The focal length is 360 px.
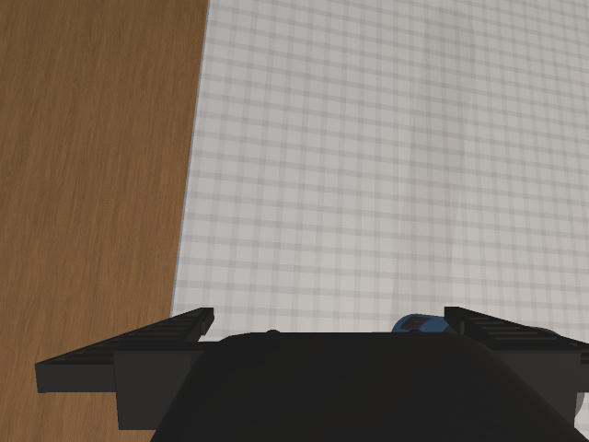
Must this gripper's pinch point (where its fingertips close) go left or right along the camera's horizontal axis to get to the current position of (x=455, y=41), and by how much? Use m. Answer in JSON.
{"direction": "right", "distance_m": 0.162}

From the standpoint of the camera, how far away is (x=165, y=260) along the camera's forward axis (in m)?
1.034

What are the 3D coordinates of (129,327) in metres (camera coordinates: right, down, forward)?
(-0.450, 0.290, 0.982)

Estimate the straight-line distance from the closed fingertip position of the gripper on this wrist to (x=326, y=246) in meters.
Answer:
0.182

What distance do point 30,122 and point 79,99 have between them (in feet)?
0.476

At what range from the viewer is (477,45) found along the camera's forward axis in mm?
398

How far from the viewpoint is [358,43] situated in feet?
1.197

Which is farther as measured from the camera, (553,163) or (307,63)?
(553,163)

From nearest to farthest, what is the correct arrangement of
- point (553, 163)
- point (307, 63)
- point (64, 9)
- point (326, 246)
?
point (326, 246) → point (307, 63) → point (553, 163) → point (64, 9)

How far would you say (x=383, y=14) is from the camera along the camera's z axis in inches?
14.90

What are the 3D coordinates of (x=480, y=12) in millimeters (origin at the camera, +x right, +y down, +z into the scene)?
(212, -237, 409)

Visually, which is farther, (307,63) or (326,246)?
(307,63)

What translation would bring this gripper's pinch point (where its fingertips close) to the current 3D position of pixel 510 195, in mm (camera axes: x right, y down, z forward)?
(209, -61, 233)

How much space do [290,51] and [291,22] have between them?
3.1cm

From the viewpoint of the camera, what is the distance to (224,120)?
0.319 m

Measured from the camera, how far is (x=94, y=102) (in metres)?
1.074

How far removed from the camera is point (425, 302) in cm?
32.8

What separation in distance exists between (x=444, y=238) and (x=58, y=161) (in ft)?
3.528

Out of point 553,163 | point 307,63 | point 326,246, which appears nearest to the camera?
point 326,246

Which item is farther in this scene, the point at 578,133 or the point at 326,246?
the point at 578,133

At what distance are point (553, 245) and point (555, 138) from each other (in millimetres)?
121

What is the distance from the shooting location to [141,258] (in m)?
1.021

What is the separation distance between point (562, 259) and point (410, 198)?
17.6cm

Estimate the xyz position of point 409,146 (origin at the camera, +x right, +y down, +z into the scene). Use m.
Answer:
(0.114, -0.073, 0.355)

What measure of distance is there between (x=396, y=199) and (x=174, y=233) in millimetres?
843

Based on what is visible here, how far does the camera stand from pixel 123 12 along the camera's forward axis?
1146 millimetres
